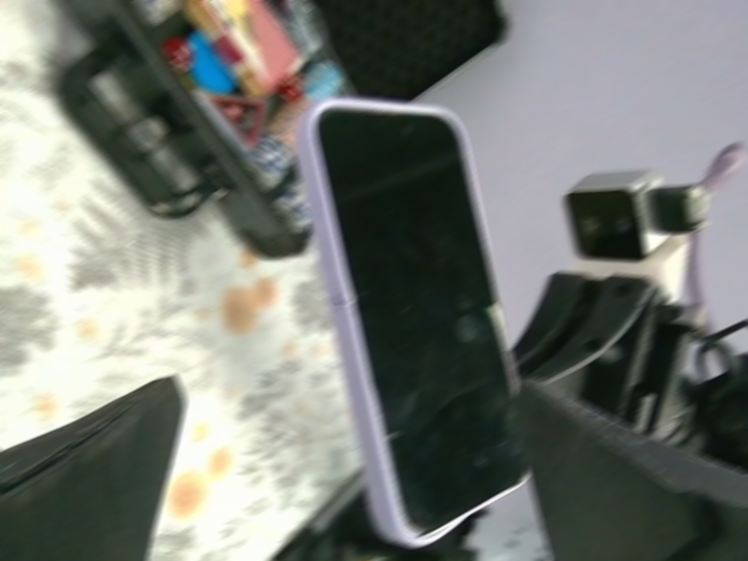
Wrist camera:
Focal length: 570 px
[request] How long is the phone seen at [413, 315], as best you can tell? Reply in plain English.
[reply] Best guess, 0.151 m.
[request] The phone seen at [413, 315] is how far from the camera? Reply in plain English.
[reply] Around 0.197 m.
